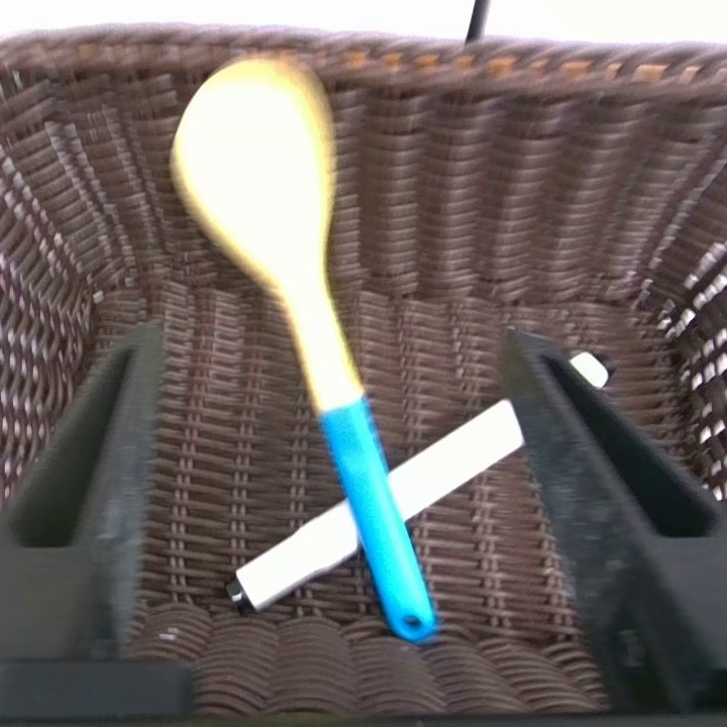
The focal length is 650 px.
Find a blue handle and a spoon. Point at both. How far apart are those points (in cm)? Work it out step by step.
Blue handle: at (349, 420), depth ≈ 20.1 cm
Spoon: at (255, 129), depth ≈ 20.3 cm
Difference across the image ≈ 9.5 cm
Depth difference = 20.3 − 20.1 = 0.2 cm
Total distance = √(difference across the image² + depth difference²) = √(9.5² + 0.2²) = 9.5 cm
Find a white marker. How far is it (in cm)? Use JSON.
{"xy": [434, 473], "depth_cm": 21.4}
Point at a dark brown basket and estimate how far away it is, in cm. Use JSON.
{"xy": [650, 203], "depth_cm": 21.8}
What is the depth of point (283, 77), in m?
0.19
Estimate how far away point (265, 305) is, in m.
0.27
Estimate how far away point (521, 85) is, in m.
0.18
